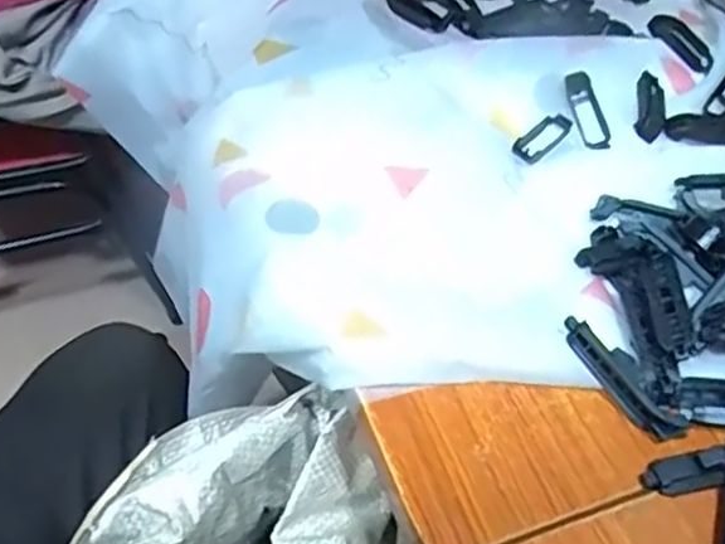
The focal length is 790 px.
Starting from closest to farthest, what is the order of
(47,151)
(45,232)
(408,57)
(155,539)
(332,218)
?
1. (155,539)
2. (332,218)
3. (408,57)
4. (47,151)
5. (45,232)

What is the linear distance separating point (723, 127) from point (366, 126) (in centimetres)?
24.2

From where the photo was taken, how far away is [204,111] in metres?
0.546

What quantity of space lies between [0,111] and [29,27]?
11.1 centimetres

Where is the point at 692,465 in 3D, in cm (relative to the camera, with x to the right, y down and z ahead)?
(15.8, 9.2, 37.6)

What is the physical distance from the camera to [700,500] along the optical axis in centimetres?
37.0

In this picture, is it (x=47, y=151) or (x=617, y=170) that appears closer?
(x=617, y=170)

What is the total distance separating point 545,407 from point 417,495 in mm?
83

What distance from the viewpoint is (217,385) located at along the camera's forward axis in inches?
19.46

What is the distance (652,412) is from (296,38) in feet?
1.096

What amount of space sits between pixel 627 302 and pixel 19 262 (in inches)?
39.22

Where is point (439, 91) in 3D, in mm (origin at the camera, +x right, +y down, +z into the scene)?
(49, -115, 500)

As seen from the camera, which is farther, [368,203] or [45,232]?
[45,232]

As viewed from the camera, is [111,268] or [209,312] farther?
[111,268]

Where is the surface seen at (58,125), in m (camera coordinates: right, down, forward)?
(-0.313, -0.151, 0.811)

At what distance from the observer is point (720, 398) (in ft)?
1.298

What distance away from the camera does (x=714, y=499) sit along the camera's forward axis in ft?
1.212

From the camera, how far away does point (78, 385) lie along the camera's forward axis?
54.0 cm

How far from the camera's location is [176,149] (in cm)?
57.6

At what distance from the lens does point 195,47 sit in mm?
575

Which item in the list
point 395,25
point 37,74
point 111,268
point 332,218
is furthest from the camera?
point 111,268

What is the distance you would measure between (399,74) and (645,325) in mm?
216

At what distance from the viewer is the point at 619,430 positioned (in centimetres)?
39.2
